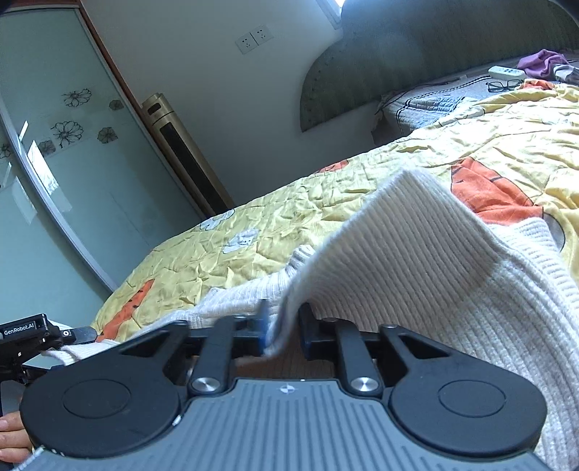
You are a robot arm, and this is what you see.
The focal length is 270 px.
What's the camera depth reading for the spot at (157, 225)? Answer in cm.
That's 125.3 cm.
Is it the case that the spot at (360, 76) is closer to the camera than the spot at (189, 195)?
Yes.
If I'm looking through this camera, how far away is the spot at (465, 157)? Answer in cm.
Roughly 29.7 cm.
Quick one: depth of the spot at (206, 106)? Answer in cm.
It's about 125.6 cm away.
